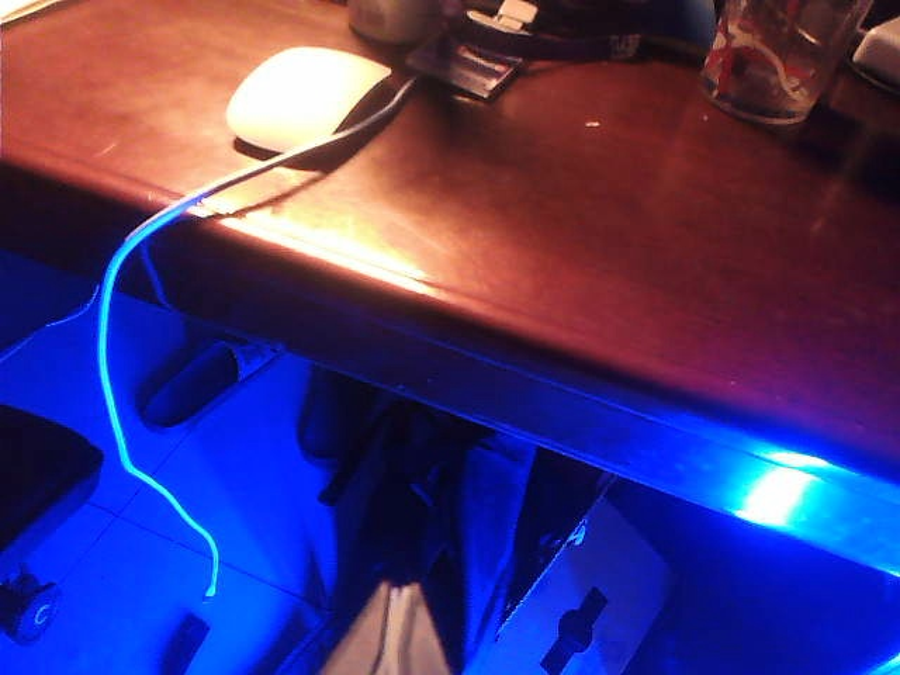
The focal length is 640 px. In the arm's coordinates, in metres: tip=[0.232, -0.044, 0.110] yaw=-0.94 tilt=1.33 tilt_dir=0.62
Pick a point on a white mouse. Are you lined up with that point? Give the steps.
White mouse: pixel (304, 96)
Where the gripper would land if lowered vertically: below the image
Error right in the image ≈ -0.074 m
Error up in the image ≈ 0.285 m
Image right, in the arm's axes = (cos(yaw), sin(yaw)) = (cos(-0.94), sin(-0.94)) = (0.590, -0.808)
Image up, in the arm's axes = (-sin(yaw), cos(yaw)) = (0.808, 0.590)
Move = error right · image right + error up · image up = -0.074 · (0.590, -0.808) + 0.285 · (0.808, 0.590) = (0.187, 0.228) m
New position = tip + move = (0.232, -0.044) + (0.187, 0.228) = (0.419, 0.184) m
Distance to move = √(0.187² + 0.228²) = 0.295 m
Lined up (within 0.02 m)? 0.295 ≥ 0.02, so no
